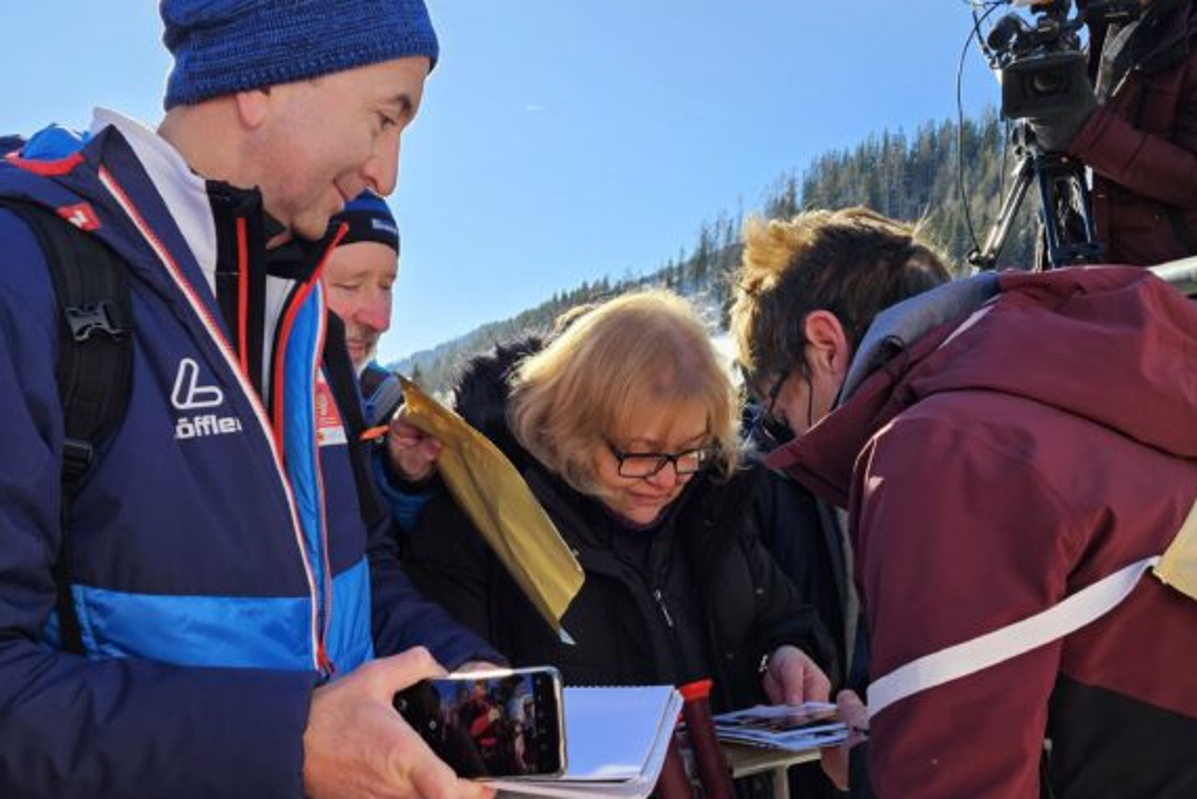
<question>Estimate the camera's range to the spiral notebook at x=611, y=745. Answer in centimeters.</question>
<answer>Close to 150.0 centimeters.</answer>
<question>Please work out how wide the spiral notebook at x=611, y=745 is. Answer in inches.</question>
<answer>The spiral notebook at x=611, y=745: about 5.2 inches.</answer>
